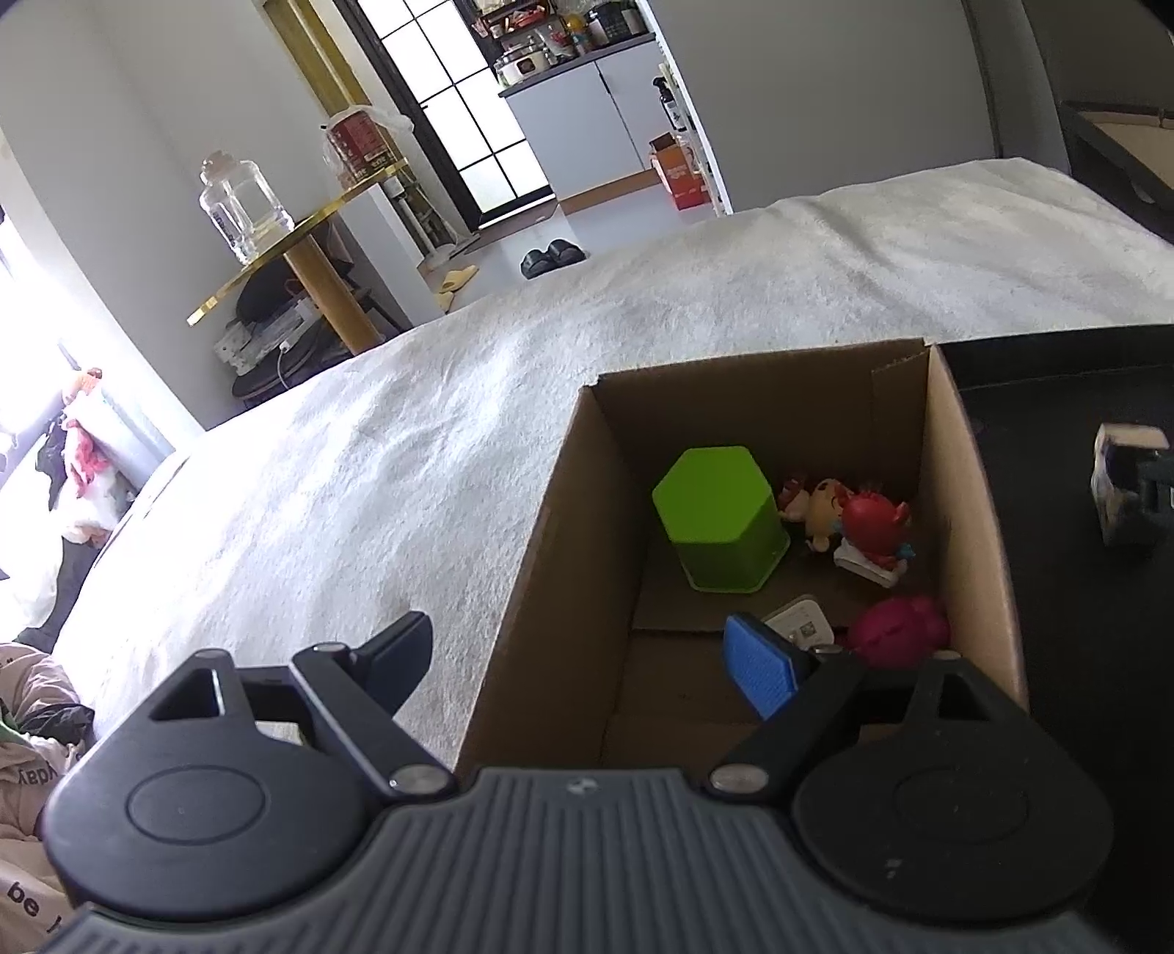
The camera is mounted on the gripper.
For the green block seen at <715, 501> to get to the magenta toy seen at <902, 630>, it must be dragged across the image to the right.
In the photo, the black tray seen at <1037, 395> appears, relative to the green block seen at <715, 501>, more to the right.
The cardboard box seen at <605, 667> is the target; the vertical direction the green block seen at <715, 501> needs to travel in the image is down.
Carrying the cardboard box seen at <605, 667> to the black tray seen at <1037, 395> means a horizontal move to the right in the frame.
Sliding the black tray seen at <1037, 395> over to the cardboard box seen at <605, 667> would move it in the image in this vertical direction: down.
Considering only the image's vertical axis, the way the magenta toy lies from the black tray seen at <1037, 395> is down.
